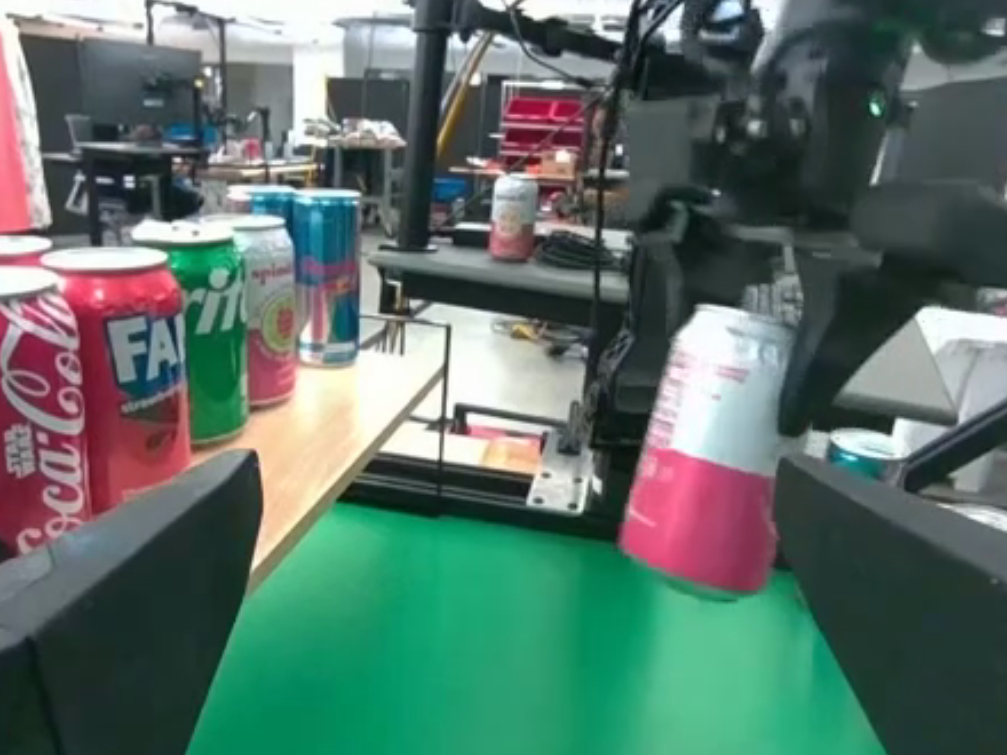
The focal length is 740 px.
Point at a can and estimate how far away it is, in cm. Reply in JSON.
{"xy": [708, 454], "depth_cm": 30.7}
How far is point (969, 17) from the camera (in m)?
0.252
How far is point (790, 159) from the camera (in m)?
0.298
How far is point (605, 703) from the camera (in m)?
0.457
